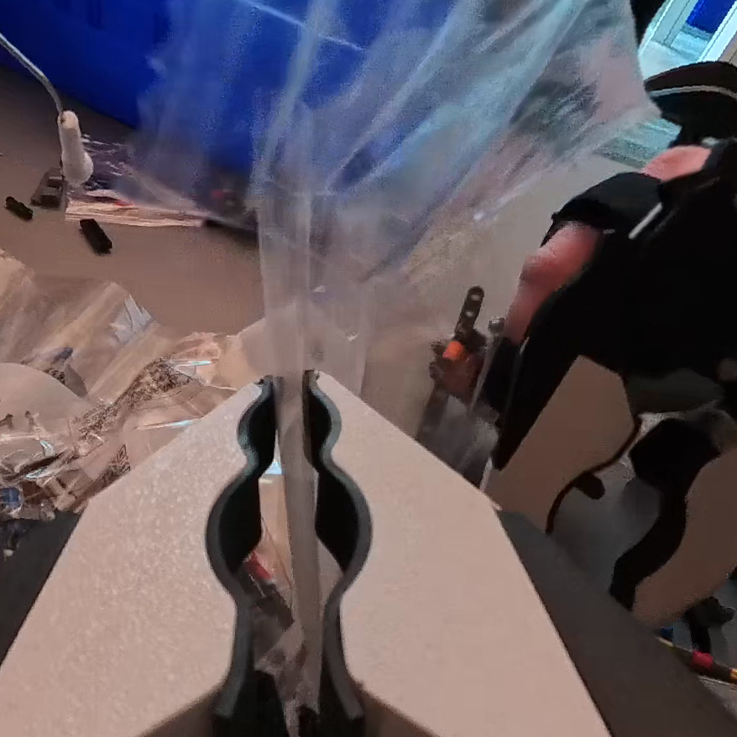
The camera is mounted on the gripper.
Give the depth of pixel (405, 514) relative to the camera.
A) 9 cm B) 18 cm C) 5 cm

A

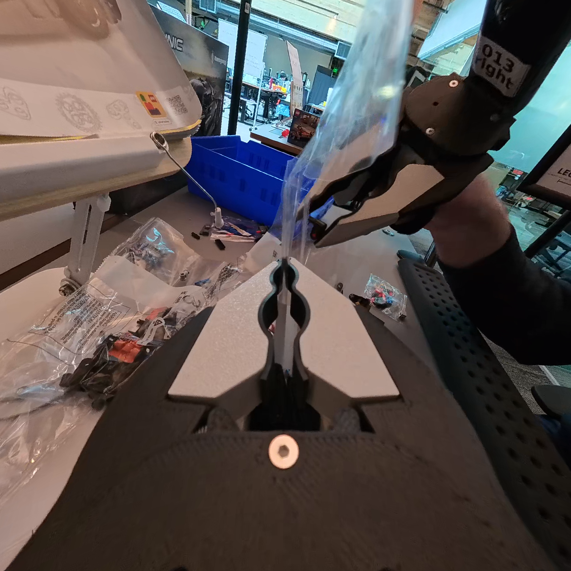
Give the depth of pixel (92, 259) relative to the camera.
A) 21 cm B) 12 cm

A

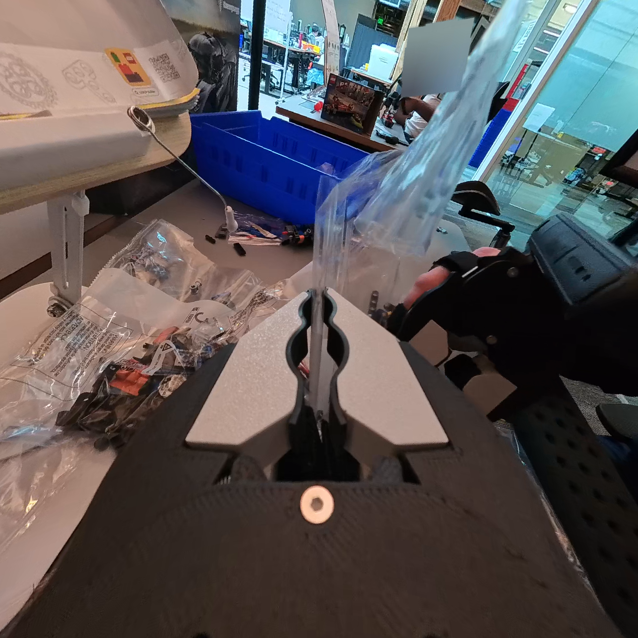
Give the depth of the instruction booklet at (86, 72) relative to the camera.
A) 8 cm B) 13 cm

B

